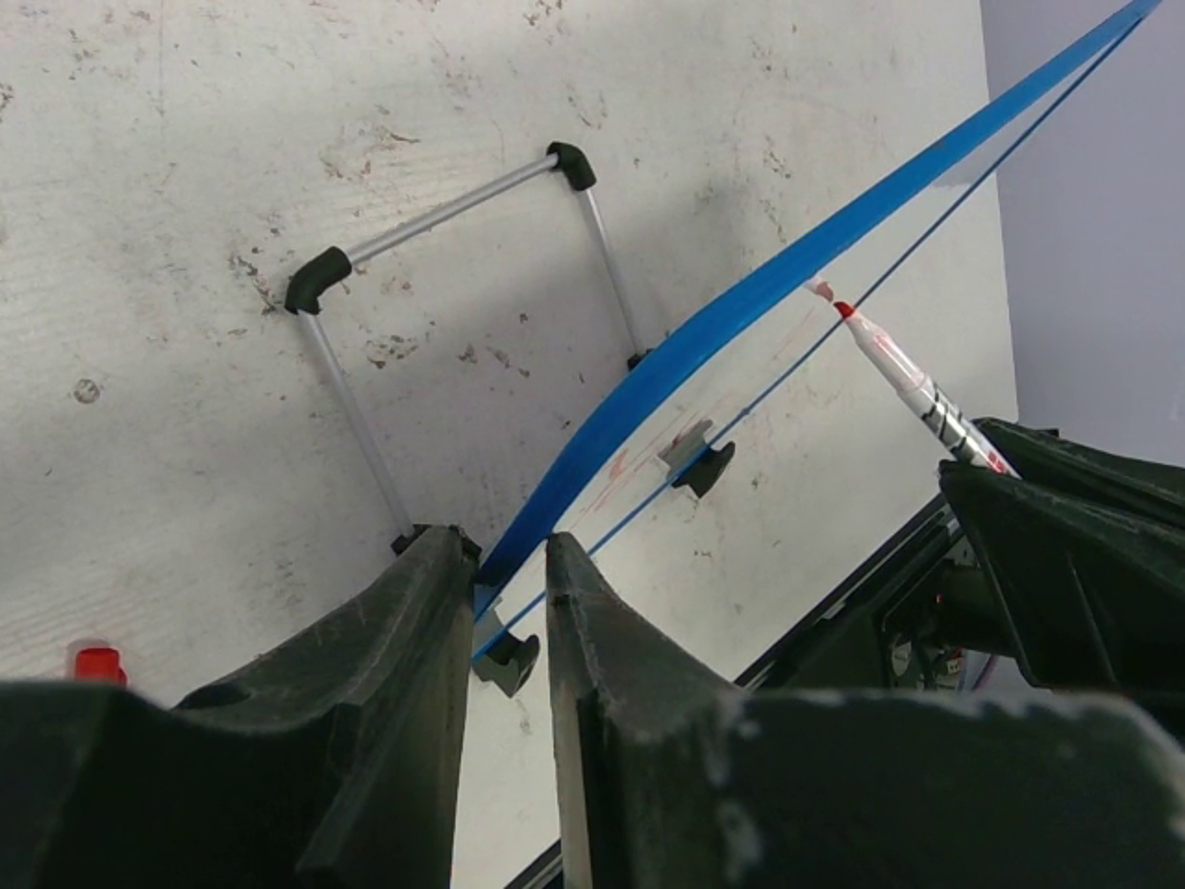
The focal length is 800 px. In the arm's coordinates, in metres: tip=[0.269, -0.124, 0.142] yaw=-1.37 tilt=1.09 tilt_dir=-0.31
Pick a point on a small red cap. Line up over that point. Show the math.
Small red cap: pixel (95, 656)
Spot straight below the gripper: (222, 506)
Error right in the picture ≈ -0.037 m
Error up in the picture ≈ -0.040 m
Picture right, in the arm's axes = (cos(yaw), sin(yaw)) = (cos(-1.37), sin(-1.37)) = (0.199, -0.980)
Picture up, in the arm's axes = (-sin(yaw), cos(yaw)) = (0.980, 0.199)
Move = error right × picture right + error up × picture up = -0.037 × (0.199, -0.980) + (-0.040) × (0.980, 0.199) = (-0.047, 0.028) m
Target = tip + move = (0.269, -0.124) + (-0.047, 0.028) = (0.222, -0.096) m
Length of the move = √((-0.047)² + 0.028²) = 0.055 m
Lined up to begin with (within 0.02 m)? 0.055 ≥ 0.02, so no
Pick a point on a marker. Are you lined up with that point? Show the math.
Marker: pixel (958, 434)
Spot straight below the gripper: (222, 506)
Error right in the picture ≈ 0.153 m
Error up in the picture ≈ 0.023 m
Picture right, in the arm's axes = (cos(yaw), sin(yaw)) = (cos(-1.37), sin(-1.37)) = (0.199, -0.980)
Picture up, in the arm's axes = (-sin(yaw), cos(yaw)) = (0.980, 0.199)
Move = error right × picture right + error up × picture up = 0.153 × (0.199, -0.980) + 0.023 × (0.980, 0.199) = (0.053, -0.145) m
Target = tip + move = (0.269, -0.124) + (0.053, -0.145) = (0.322, -0.269) m
Length of the move = √(0.053² + (-0.145)²) = 0.154 m
Lined up (within 0.02 m)? 0.154 ≥ 0.02, so no
